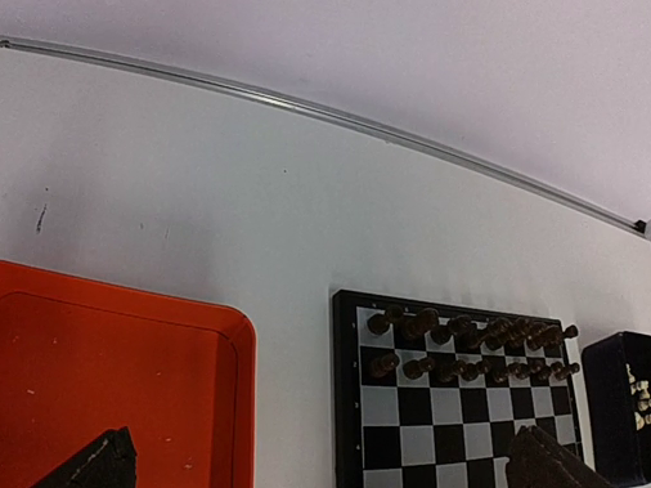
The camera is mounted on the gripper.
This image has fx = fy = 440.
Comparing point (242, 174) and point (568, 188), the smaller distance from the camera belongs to point (242, 174).
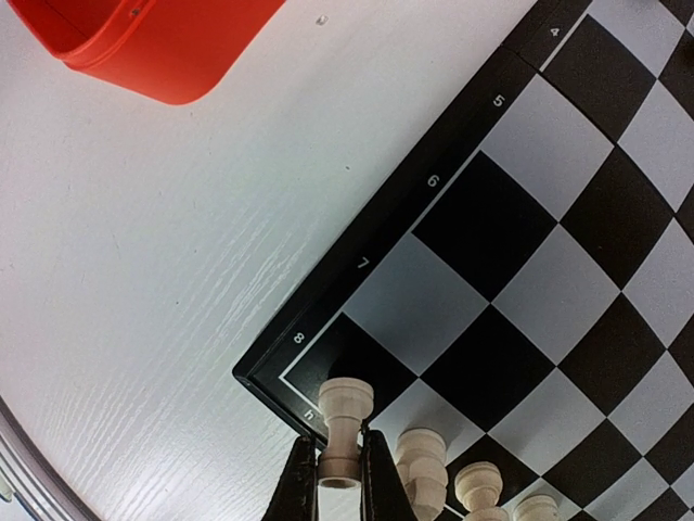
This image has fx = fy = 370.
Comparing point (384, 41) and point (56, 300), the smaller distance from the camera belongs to point (384, 41).
